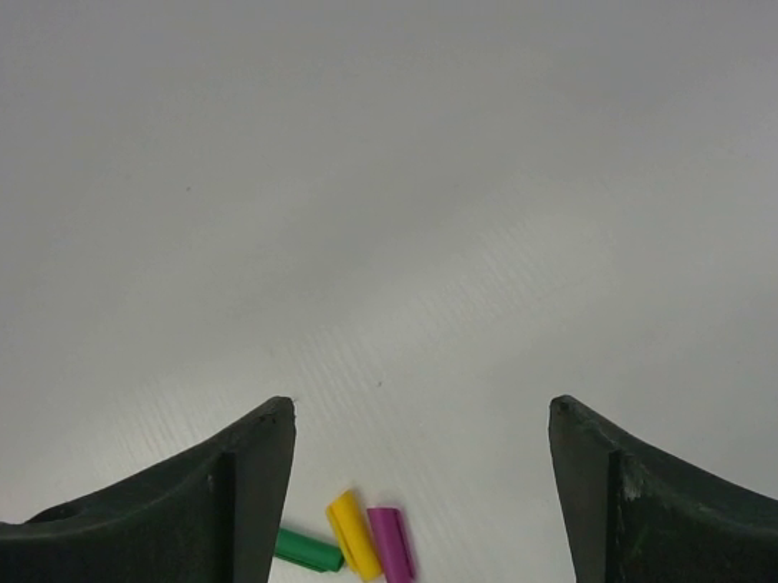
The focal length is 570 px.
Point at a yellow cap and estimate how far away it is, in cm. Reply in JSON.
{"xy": [344, 514], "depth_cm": 26.3}
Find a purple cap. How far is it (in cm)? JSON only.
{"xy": [389, 529], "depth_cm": 25.8}
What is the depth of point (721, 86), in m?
0.289
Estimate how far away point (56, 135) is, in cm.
34.7
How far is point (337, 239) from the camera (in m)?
0.302
